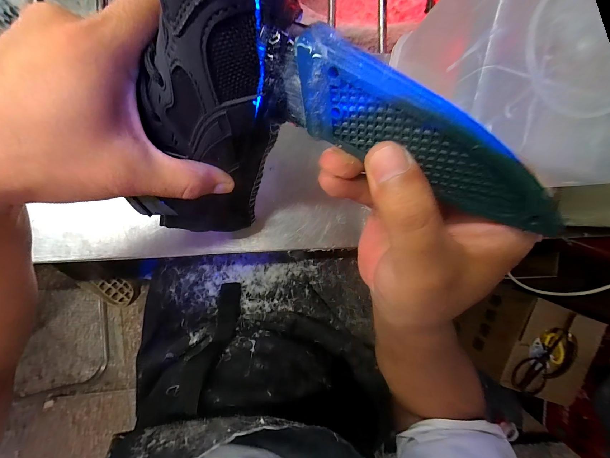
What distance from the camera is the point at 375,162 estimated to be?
0.11 m

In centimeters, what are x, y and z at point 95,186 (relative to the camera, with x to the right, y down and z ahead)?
(-10.5, -2.1, 12.9)

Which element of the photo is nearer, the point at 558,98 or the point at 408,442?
the point at 558,98

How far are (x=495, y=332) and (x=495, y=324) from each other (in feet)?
0.07

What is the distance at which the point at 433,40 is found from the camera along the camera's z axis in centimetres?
26.1

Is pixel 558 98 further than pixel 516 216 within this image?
Yes

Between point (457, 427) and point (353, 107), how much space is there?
32.0 cm

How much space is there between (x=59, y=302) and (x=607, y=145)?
1402 millimetres

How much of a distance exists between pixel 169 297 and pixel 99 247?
0.429ft

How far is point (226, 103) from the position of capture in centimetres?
12.1

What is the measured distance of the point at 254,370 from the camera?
0.32m

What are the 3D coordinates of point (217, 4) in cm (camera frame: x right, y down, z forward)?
(-3.0, -7.6, 8.8)

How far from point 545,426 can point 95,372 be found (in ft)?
5.81

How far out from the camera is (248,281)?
0.45 m

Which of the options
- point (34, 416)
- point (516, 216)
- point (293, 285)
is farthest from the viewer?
point (34, 416)

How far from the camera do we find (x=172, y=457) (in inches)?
7.41

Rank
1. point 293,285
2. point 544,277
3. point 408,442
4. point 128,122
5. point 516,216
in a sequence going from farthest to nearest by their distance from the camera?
point 544,277
point 293,285
point 408,442
point 128,122
point 516,216

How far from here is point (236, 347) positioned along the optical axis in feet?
1.16

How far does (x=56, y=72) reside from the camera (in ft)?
0.36

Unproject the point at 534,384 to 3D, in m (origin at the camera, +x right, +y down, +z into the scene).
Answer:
(0.639, 0.434, 0.724)

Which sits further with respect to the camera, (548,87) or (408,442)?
(408,442)

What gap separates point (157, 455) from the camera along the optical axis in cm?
19.2

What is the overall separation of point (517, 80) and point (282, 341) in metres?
0.37
